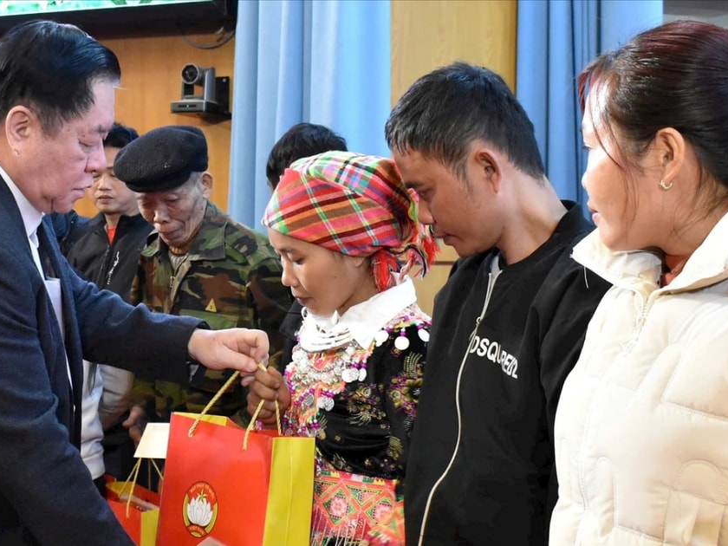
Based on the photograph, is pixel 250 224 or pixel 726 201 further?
pixel 250 224

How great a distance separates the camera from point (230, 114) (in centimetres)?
366

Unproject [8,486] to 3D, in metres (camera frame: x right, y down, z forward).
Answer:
(-0.58, 0.35, 1.39)

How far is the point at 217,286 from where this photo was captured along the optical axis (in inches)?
91.7

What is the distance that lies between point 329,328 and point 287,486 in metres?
0.37

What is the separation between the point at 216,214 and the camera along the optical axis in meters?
2.50

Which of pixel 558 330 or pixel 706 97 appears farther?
pixel 558 330

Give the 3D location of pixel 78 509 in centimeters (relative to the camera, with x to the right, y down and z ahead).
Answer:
(-47, 39, 140)

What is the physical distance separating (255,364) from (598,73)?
964 millimetres

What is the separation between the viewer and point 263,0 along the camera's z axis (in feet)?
10.5

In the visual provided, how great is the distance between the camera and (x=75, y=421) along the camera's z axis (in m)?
1.62

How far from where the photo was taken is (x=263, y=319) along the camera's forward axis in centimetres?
231

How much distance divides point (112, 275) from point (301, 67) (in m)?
1.02

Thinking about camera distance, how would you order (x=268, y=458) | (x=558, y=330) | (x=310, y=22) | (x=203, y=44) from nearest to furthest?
(x=558, y=330), (x=268, y=458), (x=310, y=22), (x=203, y=44)

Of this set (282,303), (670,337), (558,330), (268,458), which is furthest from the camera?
(282,303)

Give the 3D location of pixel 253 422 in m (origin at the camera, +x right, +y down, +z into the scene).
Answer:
(-0.22, 0.29, 1.68)

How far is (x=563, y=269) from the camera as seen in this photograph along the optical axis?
4.42ft

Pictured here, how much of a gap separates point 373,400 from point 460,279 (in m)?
0.30

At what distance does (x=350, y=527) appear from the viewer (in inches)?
65.1

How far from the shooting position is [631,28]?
2.67m

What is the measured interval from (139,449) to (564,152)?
167 centimetres

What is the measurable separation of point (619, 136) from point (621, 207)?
0.30 feet

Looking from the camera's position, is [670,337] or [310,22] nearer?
[670,337]
